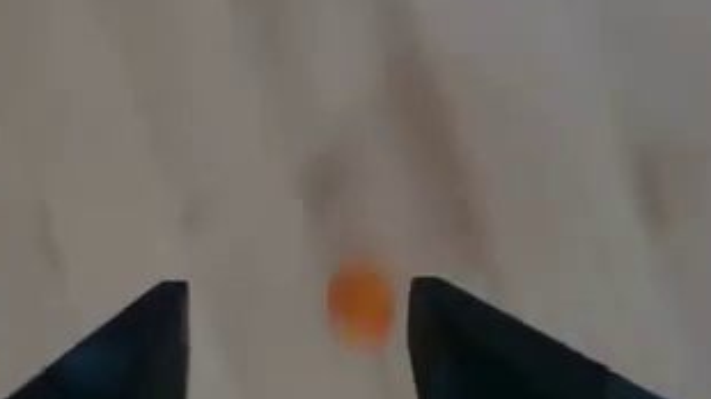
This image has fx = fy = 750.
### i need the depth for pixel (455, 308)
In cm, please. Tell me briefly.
Pixel (455, 308) is at a depth of 9.7 cm.

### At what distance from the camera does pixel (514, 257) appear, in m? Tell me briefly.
In this image, the depth of pixel (514, 257) is roughly 0.233 m.

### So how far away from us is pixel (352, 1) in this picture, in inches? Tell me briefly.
The camera is separated from pixel (352, 1) by 9.0 in.

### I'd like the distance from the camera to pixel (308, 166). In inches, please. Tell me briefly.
The distance from the camera to pixel (308, 166) is 9.4 in.

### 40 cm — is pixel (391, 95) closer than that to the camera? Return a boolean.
true

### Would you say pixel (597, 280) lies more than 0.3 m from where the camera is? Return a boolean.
false

